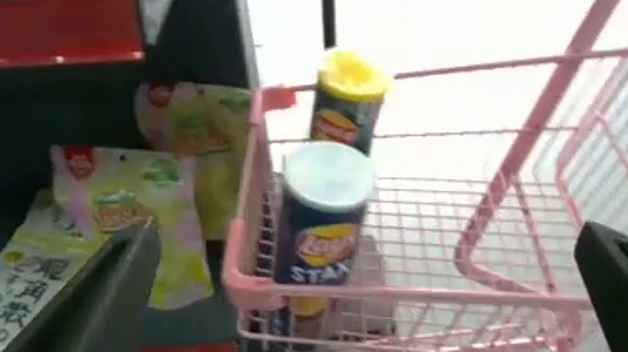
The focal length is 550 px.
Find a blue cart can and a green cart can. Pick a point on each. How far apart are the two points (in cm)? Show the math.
Blue cart can: at (324, 208), depth ≈ 38.2 cm
Green cart can: at (348, 100), depth ≈ 48.1 cm
Difference across the image ≈ 10.7 cm
Depth difference = 48.1 − 38.2 = 9.9 cm
Straight-line distance = √(difference across the image² + depth difference²) = √(10.7² + 9.9²) = 14.6 cm
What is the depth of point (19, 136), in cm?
77.2
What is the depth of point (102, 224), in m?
0.628
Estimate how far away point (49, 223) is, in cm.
77.2
